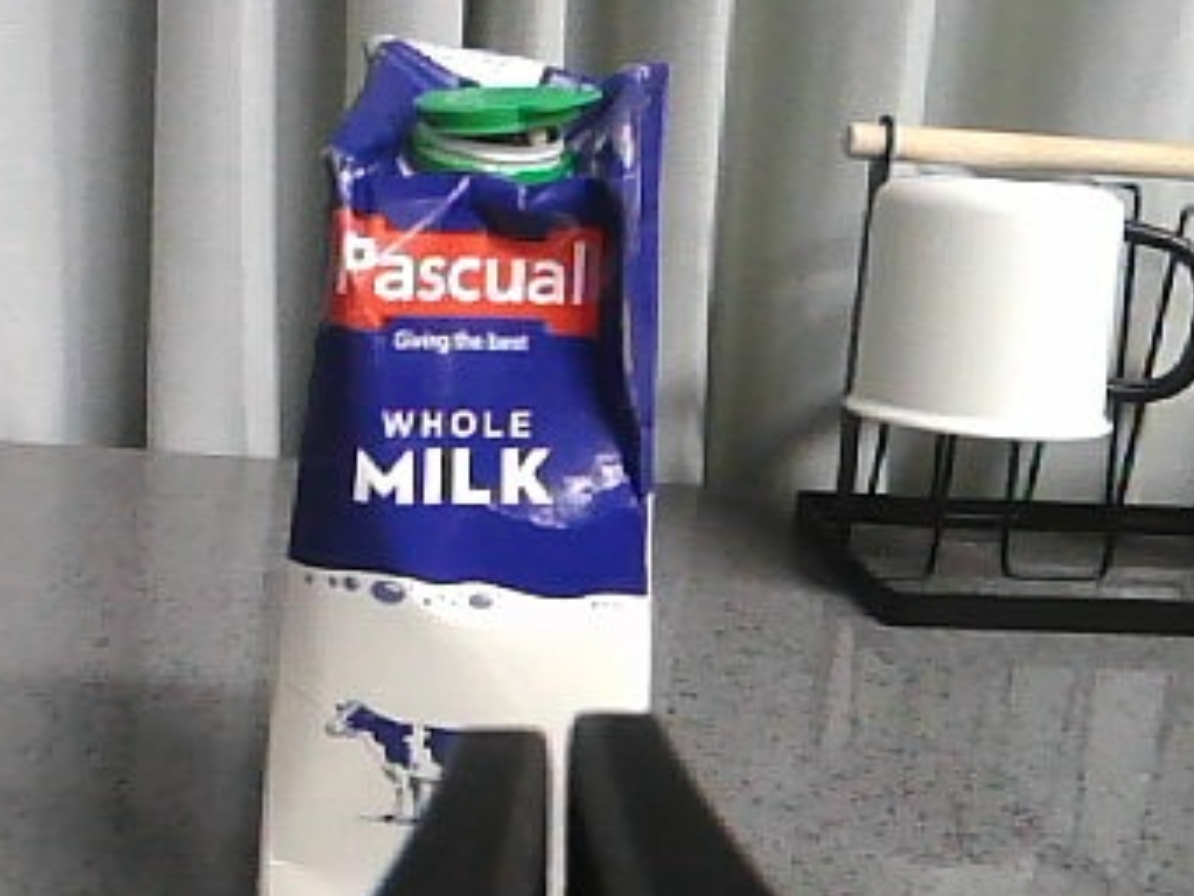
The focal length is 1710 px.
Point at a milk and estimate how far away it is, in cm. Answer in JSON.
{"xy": [470, 530], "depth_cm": 30.9}
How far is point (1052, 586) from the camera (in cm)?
66.6
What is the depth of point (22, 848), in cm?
42.0
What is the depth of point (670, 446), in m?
0.800
